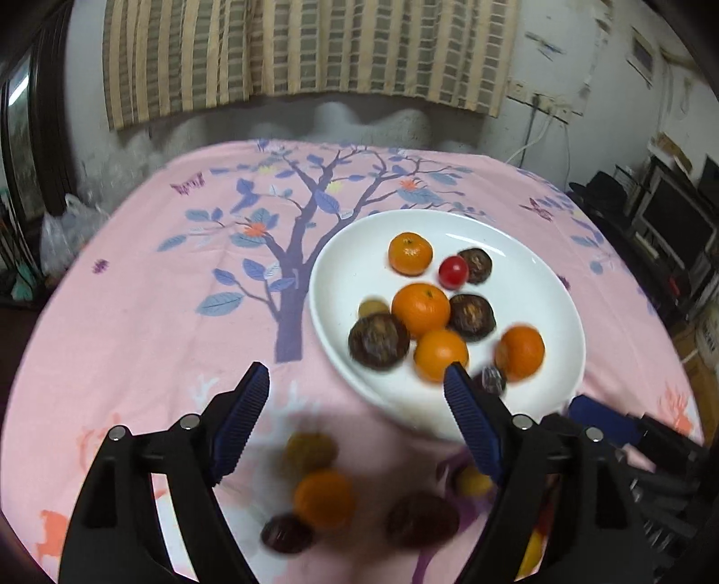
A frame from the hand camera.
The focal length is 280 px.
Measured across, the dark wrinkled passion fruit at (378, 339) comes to 4cm.
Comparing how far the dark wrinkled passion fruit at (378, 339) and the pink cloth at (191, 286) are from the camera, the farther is the pink cloth.
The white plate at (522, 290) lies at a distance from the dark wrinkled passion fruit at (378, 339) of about 19cm.
